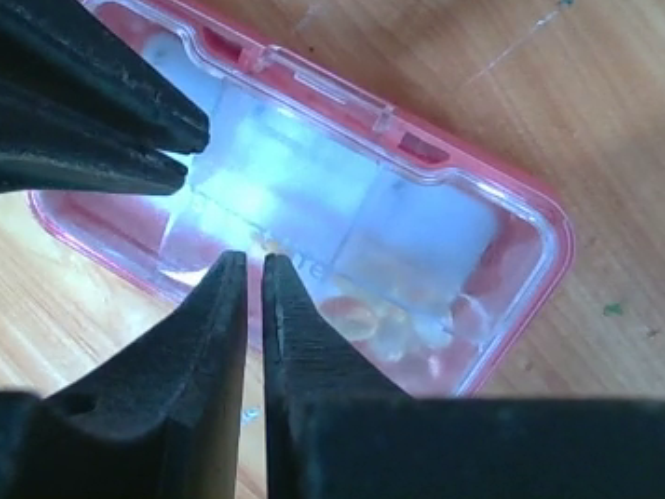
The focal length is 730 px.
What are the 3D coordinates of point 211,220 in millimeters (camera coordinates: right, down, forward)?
(-29, -7, 174)

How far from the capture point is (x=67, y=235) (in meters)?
0.171

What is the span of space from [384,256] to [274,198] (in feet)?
0.093

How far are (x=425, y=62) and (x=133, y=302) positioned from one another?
0.105 m

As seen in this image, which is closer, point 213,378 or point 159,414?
point 159,414

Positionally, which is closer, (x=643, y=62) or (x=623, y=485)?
(x=623, y=485)

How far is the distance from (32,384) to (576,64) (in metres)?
0.183

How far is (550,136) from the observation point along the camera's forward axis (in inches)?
5.90

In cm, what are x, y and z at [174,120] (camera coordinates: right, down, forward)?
(-2.9, -2.4, 13.0)

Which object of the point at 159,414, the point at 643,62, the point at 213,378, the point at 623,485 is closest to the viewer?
the point at 623,485

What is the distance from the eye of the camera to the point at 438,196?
155mm

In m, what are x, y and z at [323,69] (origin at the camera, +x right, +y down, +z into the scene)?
(-0.002, -0.036, 0.143)

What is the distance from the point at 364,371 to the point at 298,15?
9.1 cm

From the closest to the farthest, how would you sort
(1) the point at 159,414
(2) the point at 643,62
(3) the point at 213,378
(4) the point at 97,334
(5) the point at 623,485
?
(5) the point at 623,485, (1) the point at 159,414, (3) the point at 213,378, (2) the point at 643,62, (4) the point at 97,334

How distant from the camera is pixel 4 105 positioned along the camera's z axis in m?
0.096

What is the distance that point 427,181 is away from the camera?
0.142 m

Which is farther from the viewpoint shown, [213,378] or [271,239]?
[271,239]

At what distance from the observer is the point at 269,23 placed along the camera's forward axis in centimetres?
15.6

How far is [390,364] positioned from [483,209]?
0.136ft

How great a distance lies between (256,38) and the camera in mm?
141

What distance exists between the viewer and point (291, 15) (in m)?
0.154

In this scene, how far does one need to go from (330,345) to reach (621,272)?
86 millimetres

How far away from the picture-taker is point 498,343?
0.496 feet
